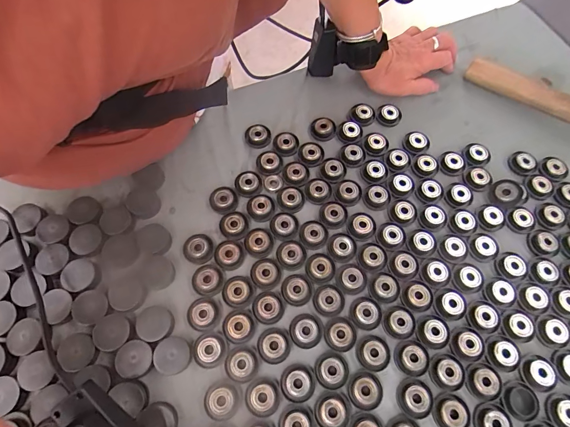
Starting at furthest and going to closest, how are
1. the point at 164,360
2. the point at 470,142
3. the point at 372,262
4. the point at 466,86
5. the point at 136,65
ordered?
the point at 466,86 → the point at 470,142 → the point at 372,262 → the point at 164,360 → the point at 136,65

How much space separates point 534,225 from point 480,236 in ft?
0.206

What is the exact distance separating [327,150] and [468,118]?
19.3 cm

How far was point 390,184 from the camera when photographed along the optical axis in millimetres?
398

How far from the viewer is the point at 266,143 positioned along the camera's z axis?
42.4 cm

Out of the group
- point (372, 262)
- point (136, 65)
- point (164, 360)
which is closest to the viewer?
point (136, 65)

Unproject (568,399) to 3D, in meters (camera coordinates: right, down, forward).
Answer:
(0.263, 0.173, 0.312)

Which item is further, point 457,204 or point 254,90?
point 254,90

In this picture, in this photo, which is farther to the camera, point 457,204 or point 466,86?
point 466,86

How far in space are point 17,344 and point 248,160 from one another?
29.4cm

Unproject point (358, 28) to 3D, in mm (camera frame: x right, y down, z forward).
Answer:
(87, -219, 397)

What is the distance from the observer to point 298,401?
30.8cm

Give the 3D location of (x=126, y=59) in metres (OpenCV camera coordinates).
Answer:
(-0.095, -0.093, 0.202)

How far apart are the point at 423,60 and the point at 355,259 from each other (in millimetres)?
285

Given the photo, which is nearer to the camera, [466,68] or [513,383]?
[513,383]

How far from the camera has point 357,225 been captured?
0.375 meters

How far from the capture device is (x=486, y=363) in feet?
1.063

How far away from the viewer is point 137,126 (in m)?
0.313

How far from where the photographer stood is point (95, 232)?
0.357 metres

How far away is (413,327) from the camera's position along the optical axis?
33.3cm

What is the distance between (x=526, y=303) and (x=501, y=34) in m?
0.408

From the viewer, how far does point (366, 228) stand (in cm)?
37.2

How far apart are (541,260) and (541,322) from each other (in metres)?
0.068
